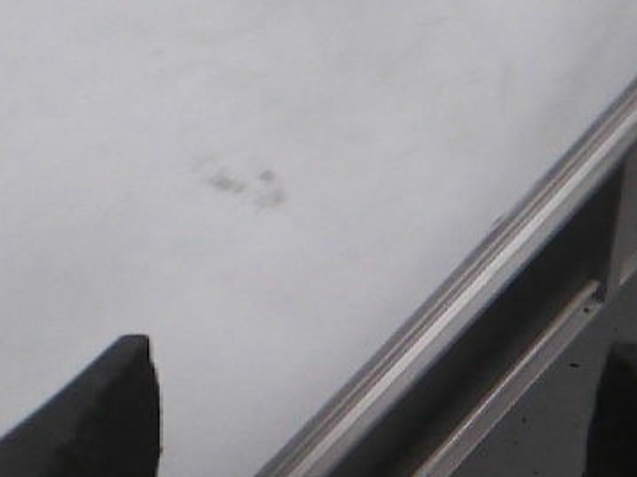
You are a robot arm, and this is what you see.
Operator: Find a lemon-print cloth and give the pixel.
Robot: Not found
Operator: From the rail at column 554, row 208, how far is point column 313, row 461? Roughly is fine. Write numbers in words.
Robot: Twelve centimetres
